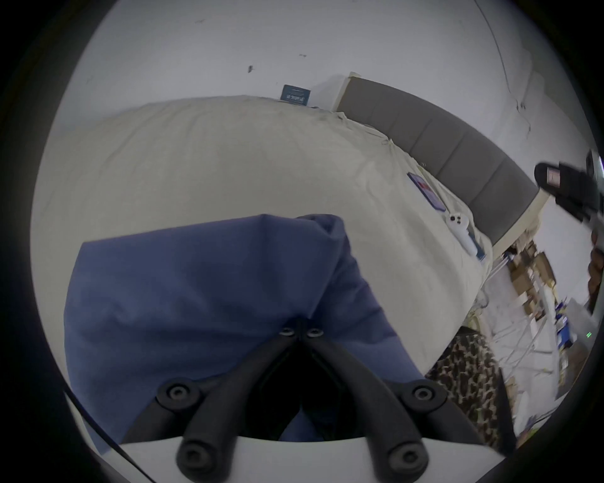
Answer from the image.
Q: Estimate the distance from the camera to the surface at (192, 287). Use centimetres. Answer in JSON.
A: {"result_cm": 10.0}
Q: Estimate the distance from the camera to the surface at (200, 292). Use centimetres. Answer in JSON.
A: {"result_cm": 10.2}
Q: Say the depth of the surface at (274, 101). Use centimetres. Answer in JSON.
A: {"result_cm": 71.7}
